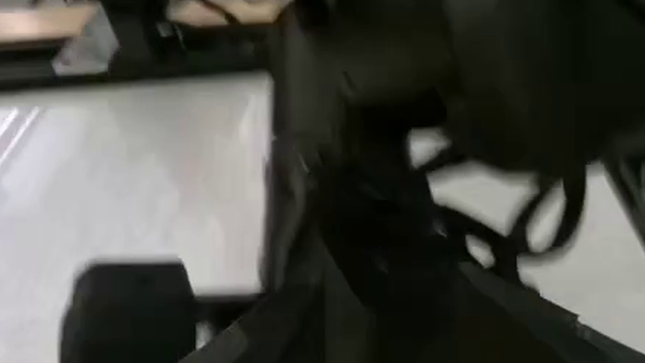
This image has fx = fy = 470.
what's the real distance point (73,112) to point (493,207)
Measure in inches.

Roughly 14.7 in

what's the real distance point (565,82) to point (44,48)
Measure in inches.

Roughly 20.8 in

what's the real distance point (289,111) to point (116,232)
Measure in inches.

Roughly 8.8 in

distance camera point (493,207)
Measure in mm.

Roughly 307 mm

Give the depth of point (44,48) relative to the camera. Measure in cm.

Roughly 50.0 cm

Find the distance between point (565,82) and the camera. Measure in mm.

Roughly 113 mm

